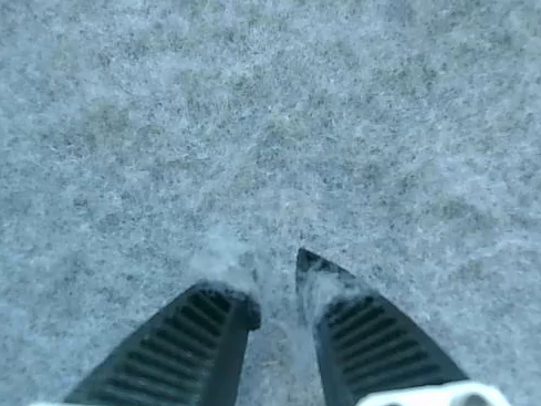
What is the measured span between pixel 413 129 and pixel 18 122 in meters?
0.113

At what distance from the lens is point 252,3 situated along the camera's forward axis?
0.461ft

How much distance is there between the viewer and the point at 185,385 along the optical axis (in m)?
0.087

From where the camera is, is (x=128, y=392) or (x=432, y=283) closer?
(x=128, y=392)

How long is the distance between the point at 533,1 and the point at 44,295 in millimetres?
156

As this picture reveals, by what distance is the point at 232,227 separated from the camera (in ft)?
0.451

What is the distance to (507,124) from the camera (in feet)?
0.426

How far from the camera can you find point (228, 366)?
0.335 feet

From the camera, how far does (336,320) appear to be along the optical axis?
0.347 ft

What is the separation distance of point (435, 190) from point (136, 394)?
0.288 ft

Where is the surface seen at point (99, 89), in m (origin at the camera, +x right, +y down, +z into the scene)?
(-0.049, -0.033, 0.145)

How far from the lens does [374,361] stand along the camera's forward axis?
93 millimetres

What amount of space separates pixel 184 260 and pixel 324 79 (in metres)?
0.063

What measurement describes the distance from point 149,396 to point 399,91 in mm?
97

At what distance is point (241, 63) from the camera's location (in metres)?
0.140

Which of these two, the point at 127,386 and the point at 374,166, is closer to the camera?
the point at 127,386

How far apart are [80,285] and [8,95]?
0.060m

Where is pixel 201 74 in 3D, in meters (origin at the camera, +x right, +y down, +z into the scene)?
(-0.019, -0.036, 0.141)

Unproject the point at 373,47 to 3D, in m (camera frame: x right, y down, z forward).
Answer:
(0.028, -0.043, 0.135)

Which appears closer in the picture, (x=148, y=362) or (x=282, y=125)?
(x=148, y=362)

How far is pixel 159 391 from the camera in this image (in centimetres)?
8.6
